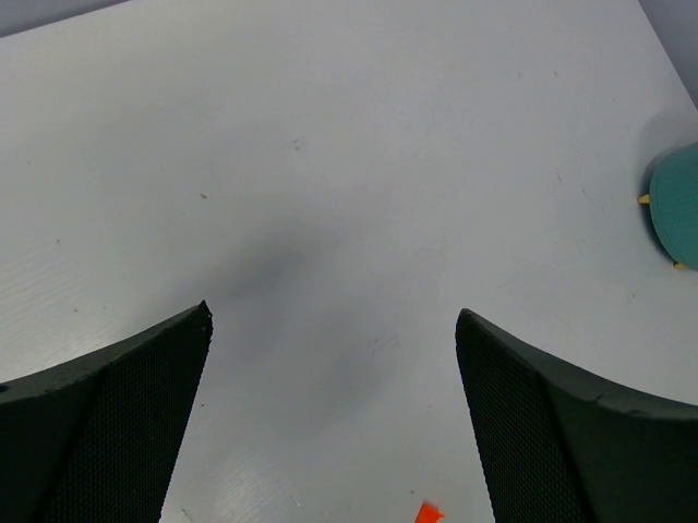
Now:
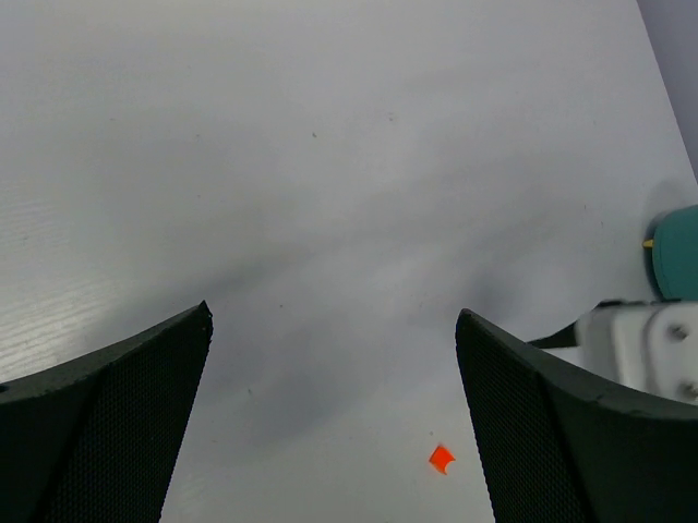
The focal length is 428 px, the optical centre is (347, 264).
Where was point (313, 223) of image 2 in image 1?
[222, 300]
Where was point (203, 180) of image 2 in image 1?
[75, 290]
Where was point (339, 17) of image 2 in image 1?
[207, 44]
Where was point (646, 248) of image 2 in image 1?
[642, 205]
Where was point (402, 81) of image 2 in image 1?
[302, 97]
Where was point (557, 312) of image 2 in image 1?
[544, 310]
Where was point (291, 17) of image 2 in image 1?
[146, 63]
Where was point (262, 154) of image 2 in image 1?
[142, 238]
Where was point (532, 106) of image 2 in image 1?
[473, 77]
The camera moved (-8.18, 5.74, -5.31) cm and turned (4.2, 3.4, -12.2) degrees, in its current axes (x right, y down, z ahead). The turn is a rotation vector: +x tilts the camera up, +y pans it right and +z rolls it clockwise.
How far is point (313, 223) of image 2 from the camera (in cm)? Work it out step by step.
Same point in image 1: (222, 300)
Lens distortion: small
Corrected for the turn = (222, 300) rotated by (-4.2, -3.4, 12.2) degrees = (185, 302)
Disparity in x = 185 − 313 = -128 px
Pixels from centre = 185 − 347 = -162 px
Depth = (focal length × move right − pixels from centre × move ahead) / disparity = (428 × (-8.18) − (-162) × (-5.31)) / (-128) = (-3501.04 − 860.22) / (-128) = -4361.26 / (-128) = 34.1 cm
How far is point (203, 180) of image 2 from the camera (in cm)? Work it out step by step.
Same point in image 1: (75, 290)
Lens distortion: small
Corrected for the turn = (75, 290) rotated by (-4.2, -3.4, 12.2) degrees = (35, 260)
Disparity in x = 35 − 203 = -168 px
Pixels from centre = 35 − 347 = -312 px
Depth = (focal length × move right − pixels from centre × move ahead) / disparity = (428 × (-8.18) − (-312) × (-5.31)) / (-168) = (-3501.04 − 1656.72) / (-168) = -5157.76 / (-168) = 30.7 cm
